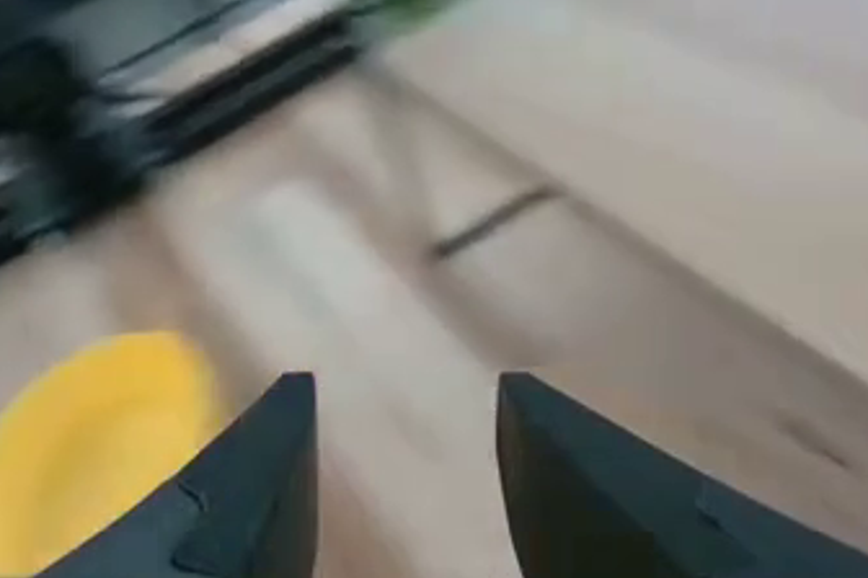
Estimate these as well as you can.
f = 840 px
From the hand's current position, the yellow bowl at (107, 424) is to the left.
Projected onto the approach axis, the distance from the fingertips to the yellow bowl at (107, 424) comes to 25 centimeters.
